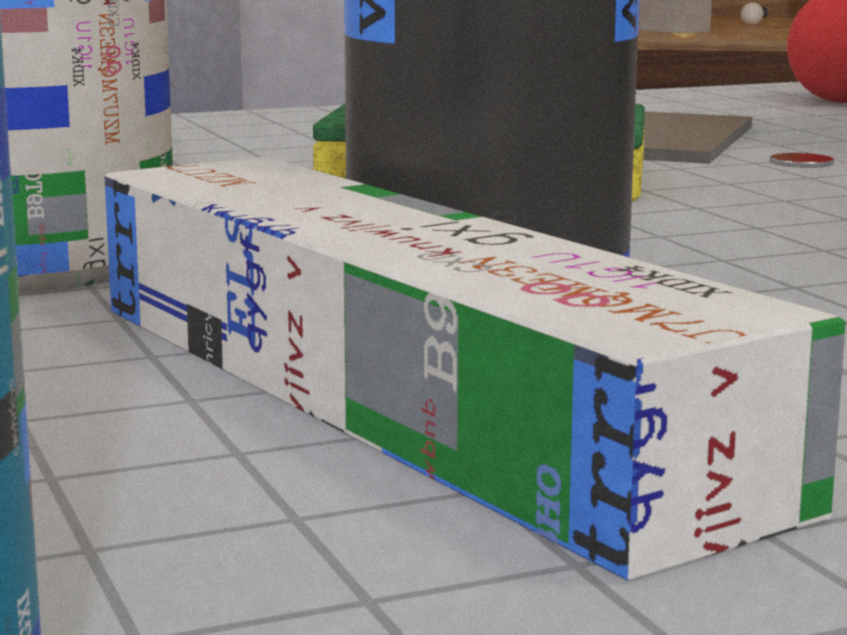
d(the box near (494, 355), the spot at (487, 0))	13.0 centimetres
distance camera to the coin near (801, 159)	61.5 centimetres
estimated depth of the spot at (212, 451)	30.1 centimetres
sensor-to-box near (494, 355) distance	26.4 centimetres
